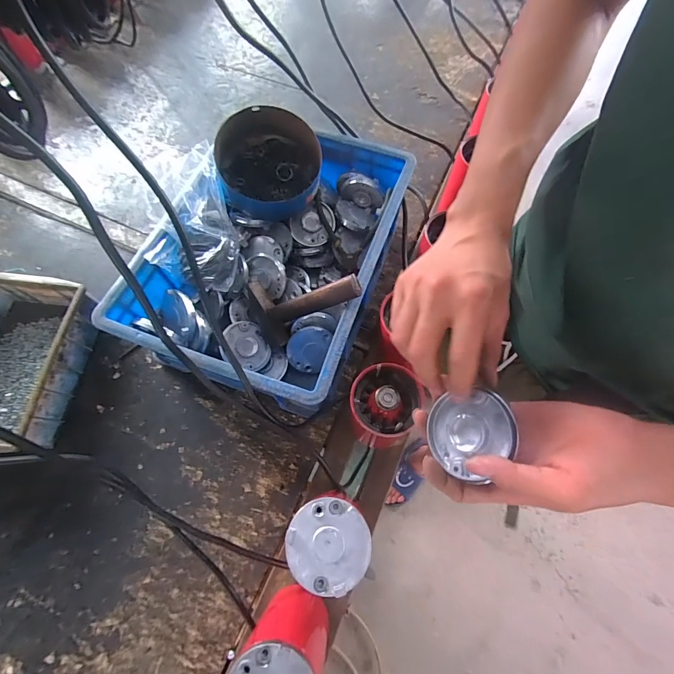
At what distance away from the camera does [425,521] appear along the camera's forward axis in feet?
3.810

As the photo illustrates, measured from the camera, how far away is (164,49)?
847mm

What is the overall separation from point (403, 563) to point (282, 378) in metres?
0.958

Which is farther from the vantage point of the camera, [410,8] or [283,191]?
[410,8]

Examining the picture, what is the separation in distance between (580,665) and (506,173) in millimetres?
1502

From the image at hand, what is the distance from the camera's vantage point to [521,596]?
1099 mm

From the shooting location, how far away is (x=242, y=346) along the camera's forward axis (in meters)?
0.496

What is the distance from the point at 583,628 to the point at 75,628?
4.554 feet

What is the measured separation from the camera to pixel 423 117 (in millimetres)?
753

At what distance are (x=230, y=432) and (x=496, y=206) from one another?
44.2 centimetres

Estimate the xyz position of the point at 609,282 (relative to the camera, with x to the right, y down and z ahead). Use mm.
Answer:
(209, -42, 263)

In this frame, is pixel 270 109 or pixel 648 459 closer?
pixel 648 459

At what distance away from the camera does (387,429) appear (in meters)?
0.372

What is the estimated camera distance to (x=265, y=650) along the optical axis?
0.281m

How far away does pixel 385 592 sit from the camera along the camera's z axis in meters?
1.095

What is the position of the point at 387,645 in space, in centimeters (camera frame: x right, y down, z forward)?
(15.7, 95.3, 105.6)

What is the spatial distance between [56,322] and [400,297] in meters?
0.587

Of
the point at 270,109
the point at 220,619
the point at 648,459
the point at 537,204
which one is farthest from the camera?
the point at 270,109

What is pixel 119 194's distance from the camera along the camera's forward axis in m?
0.668

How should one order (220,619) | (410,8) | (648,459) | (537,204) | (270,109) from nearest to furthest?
(648,459) → (537,204) → (220,619) → (270,109) → (410,8)

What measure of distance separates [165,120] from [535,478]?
3.013 feet

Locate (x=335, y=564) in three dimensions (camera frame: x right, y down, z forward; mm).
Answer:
(-1, 199, 298)

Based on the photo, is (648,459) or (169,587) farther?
(169,587)
